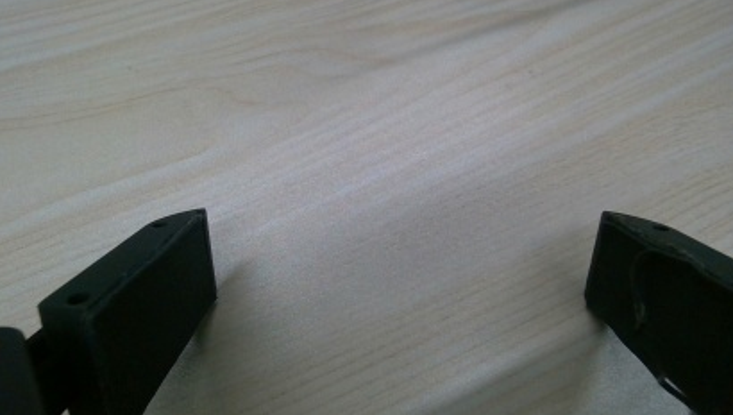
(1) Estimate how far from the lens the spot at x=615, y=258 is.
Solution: 0.078 m
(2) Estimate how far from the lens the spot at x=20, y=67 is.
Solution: 0.135 m
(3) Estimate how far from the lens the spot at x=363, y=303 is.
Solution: 0.101 m
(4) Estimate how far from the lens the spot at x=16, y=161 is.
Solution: 0.119 m
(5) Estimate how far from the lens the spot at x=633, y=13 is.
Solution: 0.146 m
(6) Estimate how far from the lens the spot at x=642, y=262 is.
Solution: 0.072 m
